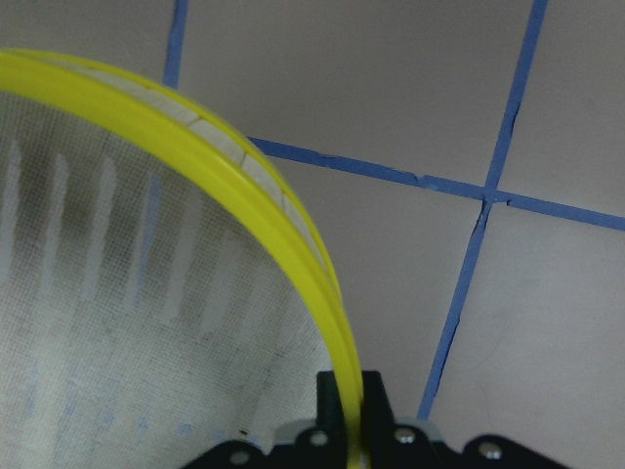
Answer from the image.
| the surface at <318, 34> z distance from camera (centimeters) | 30.1 |
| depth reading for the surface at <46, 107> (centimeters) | 12.3 |
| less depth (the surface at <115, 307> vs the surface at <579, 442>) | surface at <115, 307> |
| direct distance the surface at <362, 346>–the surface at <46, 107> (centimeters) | 28.3 |
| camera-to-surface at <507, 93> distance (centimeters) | 31.3 |
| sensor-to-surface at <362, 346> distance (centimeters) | 35.4 |
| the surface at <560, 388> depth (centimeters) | 37.0 |
